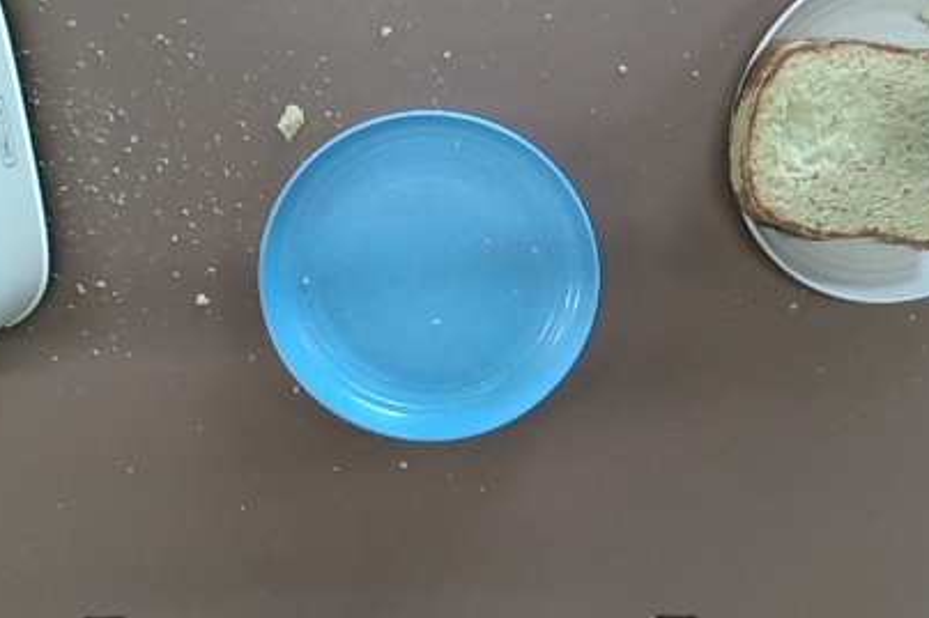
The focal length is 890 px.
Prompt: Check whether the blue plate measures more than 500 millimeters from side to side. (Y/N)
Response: N

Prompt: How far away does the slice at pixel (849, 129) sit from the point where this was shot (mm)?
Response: 486

